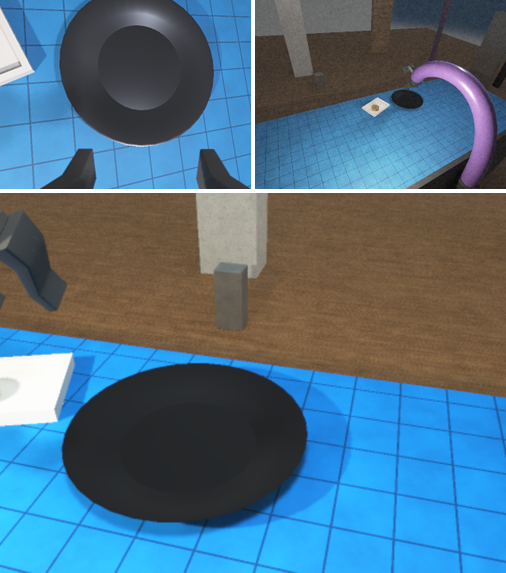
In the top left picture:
**Question:** Find the distance between the plate at (136, 67) and point (30, 11).
Options: 5 cm | 16 cm | 11 cm | 7 cm
**Answer:** 16 cm

**Question:** What is the direct line distance between point (204, 91) and point (149, 54)?
Options: 18 cm | 32 cm | 10 cm | 6 cm
**Answer:** 10 cm

**Question:** Distance of the plate at (136, 67) from the lens?
Options: 19 cm | 31 cm
**Answer:** 31 cm

**Question:** What's the camera depth reading for point (149, 54)?
Options: 31 cm | 52 cm | 19 cm
**Answer:** 31 cm

**Question:** What's the distance from my viewpoint to point (204, 91)?
Options: 46 cm | 31 cm
**Answer:** 31 cm

